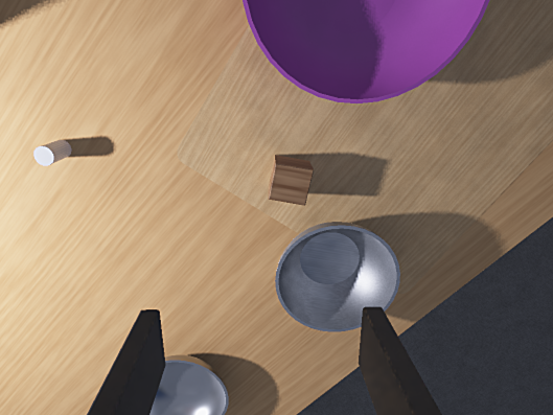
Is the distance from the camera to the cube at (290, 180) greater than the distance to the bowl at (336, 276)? Nope
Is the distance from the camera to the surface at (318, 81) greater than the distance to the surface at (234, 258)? Nope
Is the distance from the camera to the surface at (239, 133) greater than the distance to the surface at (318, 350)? Nope
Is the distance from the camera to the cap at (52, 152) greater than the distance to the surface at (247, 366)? Nope
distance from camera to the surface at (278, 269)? Approximately 31.7 centimetres
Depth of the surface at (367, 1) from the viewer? Approximately 27.7 centimetres
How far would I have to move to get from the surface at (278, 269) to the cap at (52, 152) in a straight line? Approximately 21.8 centimetres
